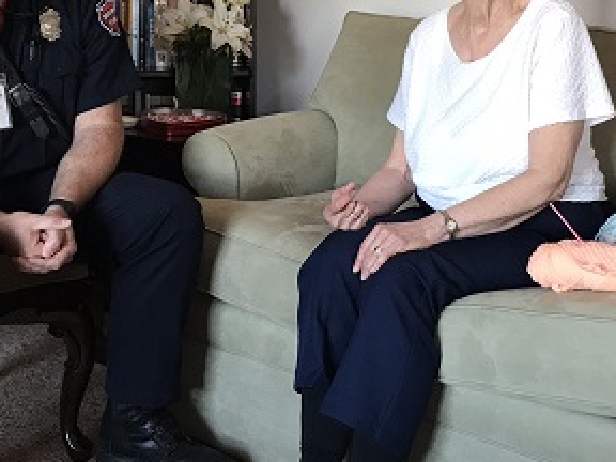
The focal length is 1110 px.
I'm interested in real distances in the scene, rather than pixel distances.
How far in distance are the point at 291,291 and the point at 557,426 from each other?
528 mm

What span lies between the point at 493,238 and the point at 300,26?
1670 millimetres

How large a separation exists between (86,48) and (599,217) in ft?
3.37

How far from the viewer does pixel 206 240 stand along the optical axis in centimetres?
213

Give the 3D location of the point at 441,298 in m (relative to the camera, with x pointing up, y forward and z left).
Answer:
(-0.10, 1.74, -0.21)

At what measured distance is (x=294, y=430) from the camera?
6.77 ft

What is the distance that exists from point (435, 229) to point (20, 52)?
87cm

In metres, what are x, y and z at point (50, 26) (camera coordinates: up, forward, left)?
(0.39, 2.11, 0.49)

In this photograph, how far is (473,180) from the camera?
1934mm

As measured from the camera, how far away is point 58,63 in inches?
83.6

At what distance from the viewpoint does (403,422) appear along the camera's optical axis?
1.69 meters

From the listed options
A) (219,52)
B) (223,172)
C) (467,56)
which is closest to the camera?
(467,56)

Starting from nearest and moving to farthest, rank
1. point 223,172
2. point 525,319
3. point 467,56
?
point 525,319 < point 467,56 < point 223,172

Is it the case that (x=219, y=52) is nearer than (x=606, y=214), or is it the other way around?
(x=606, y=214)

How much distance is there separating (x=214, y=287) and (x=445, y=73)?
0.59 metres

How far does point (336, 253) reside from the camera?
1.86m

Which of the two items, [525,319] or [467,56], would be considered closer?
[525,319]

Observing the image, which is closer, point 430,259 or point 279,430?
point 430,259

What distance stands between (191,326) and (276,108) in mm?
1376

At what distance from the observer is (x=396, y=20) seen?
2647mm

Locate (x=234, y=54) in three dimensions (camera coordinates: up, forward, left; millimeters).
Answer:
(488, 3054, 204)

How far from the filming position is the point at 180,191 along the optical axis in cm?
211

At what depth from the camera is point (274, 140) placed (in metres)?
2.52
